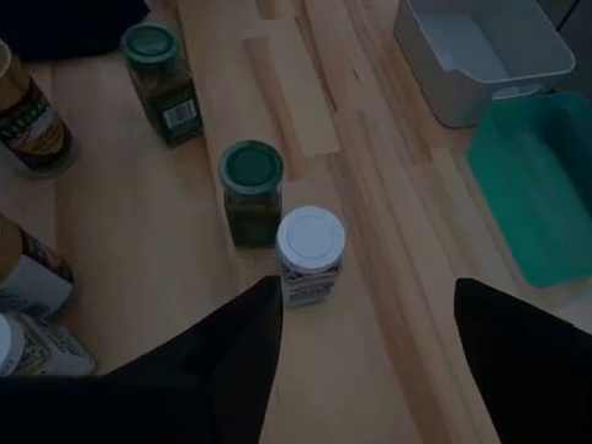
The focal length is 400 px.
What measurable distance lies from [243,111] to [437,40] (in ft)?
0.90

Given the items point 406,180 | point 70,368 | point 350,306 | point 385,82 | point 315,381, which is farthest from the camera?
point 385,82

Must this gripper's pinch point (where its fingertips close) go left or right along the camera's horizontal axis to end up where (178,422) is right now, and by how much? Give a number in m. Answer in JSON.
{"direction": "left", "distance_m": 0.037}

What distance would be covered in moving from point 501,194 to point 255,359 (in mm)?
377

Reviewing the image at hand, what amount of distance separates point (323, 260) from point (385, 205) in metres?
0.16

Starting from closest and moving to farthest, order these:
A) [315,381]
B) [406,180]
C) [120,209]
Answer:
[315,381] → [120,209] → [406,180]

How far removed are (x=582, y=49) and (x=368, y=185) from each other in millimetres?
2051

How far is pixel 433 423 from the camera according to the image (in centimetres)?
31.6

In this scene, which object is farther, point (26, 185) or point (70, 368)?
point (26, 185)

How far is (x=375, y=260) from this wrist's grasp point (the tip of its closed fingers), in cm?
27.3

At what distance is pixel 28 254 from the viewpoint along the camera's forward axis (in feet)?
0.91

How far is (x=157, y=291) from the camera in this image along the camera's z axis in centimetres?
35.1

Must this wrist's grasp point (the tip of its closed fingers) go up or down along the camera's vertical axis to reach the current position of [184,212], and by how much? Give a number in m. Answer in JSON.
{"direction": "up", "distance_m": 0.028}

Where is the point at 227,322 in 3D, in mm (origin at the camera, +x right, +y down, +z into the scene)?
(-13, 20, 80)

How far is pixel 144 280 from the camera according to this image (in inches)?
13.97

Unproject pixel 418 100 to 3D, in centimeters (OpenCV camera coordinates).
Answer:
(14.5, -14.4, 46.4)

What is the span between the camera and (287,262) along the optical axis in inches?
10.32

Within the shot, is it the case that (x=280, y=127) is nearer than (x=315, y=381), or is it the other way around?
(x=315, y=381)

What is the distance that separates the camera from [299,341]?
340mm

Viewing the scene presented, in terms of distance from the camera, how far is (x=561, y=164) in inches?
16.98

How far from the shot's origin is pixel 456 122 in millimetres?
437

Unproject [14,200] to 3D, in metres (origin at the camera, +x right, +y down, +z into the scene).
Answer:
(-0.248, -0.019, 0.380)

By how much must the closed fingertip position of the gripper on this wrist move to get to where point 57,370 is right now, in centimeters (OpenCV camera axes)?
(-17.3, 7.6, 16.3)

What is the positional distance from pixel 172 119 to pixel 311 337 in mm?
232

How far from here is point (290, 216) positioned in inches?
10.62

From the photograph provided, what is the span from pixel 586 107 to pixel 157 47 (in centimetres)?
41.5

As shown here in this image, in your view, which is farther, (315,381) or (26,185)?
(26,185)
